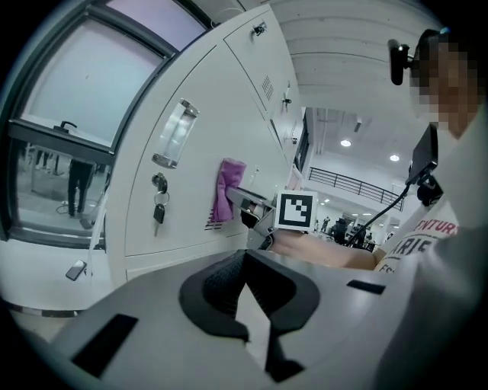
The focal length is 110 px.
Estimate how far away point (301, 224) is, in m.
0.173
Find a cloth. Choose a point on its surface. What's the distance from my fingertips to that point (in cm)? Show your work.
Where the fingertips would meet: pixel (252, 247), depth: about 11.0 cm
Cloth: pixel (231, 172), depth: about 25.3 cm
Ahead = object depth - fingertip depth = 25.3 - 11.0 = 14.3 cm
Right of the fingertips: about -3.8 cm
Down from the fingertips: about -10.3 cm
Distance = sqrt(ahead^2 + right^2 + down^2) = sqrt(14.3^2 + (-3.8)^2 + (-10.3)^2) = 18.0 cm
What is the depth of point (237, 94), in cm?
21.9
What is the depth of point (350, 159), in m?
4.832
